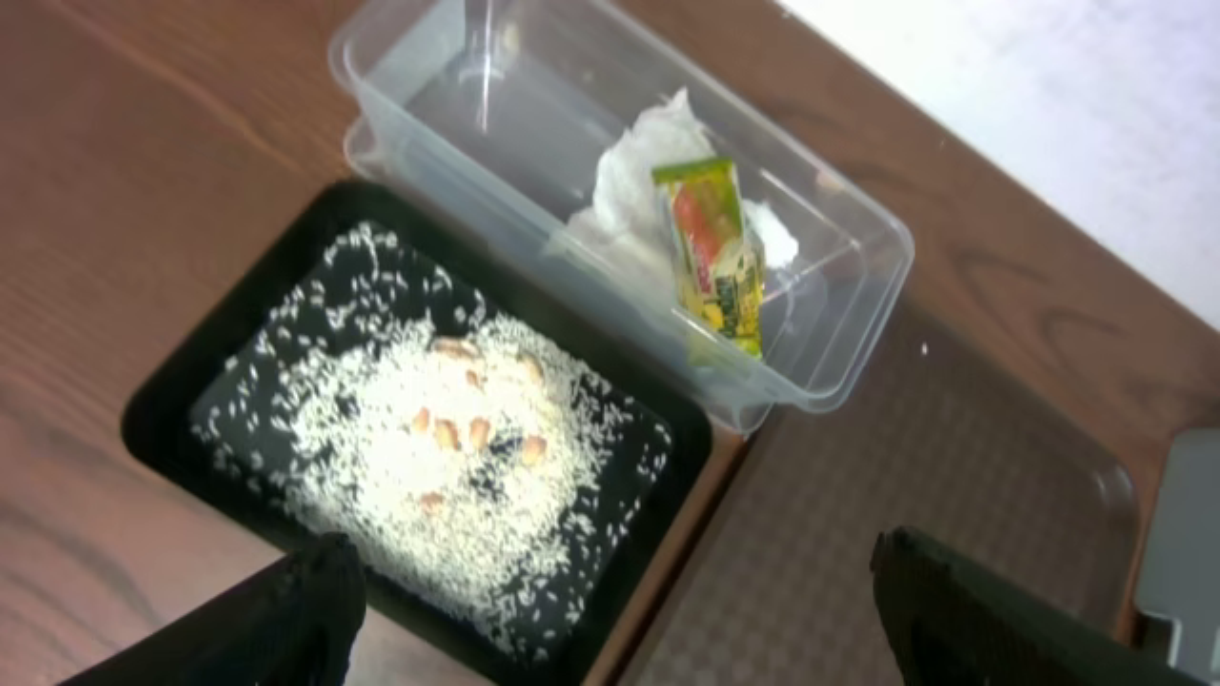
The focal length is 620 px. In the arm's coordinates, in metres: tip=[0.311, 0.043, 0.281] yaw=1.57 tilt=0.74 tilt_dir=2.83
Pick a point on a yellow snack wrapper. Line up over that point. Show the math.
Yellow snack wrapper: at (717, 260)
Spot straight below the gripper: (480, 512)
Error right in the picture ≈ 0.138 m
Error up in the picture ≈ 0.159 m
Picture right, in the arm's axes = (cos(yaw), sin(yaw)) = (cos(1.57), sin(1.57)) = (0.001, 1.000)
Picture up, in the arm's axes = (-sin(yaw), cos(yaw)) = (-1.000, 0.001)
Move = error right × picture right + error up × picture up = 0.138 × (0.001, 1.000) + 0.159 × (-1.000, 0.001) = (-0.159, 0.138) m
Goal = tip + move = (0.311, 0.043) + (-0.159, 0.138) = (0.152, 0.181) m
Distance to move = √((-0.159)² + 0.138²) = 0.211 m
Lined up already (within 0.02 m)? 0.211 ≥ 0.02, so no
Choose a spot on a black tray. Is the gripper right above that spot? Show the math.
Black tray: at (193, 383)
Spot straight below the gripper: (480, 512)
Error right in the picture ≈ -0.161 m
Error up in the picture ≈ 0.067 m
Picture right, in the arm's axes = (cos(yaw), sin(yaw)) = (cos(1.57), sin(1.57)) = (0.001, 1.000)
Picture up, in the arm's axes = (-sin(yaw), cos(yaw)) = (-1.000, 0.001)
Move = error right × picture right + error up × picture up = -0.161 × (0.001, 1.000) + 0.067 × (-1.000, 0.001) = (-0.067, -0.161) m
Goal = tip + move = (0.311, 0.043) + (-0.067, -0.161) = (0.244, -0.118) m
Distance to move = √((-0.067)² + (-0.161)²) = 0.174 m
Lined up (within 0.02 m)? 0.174 ≥ 0.02, so no
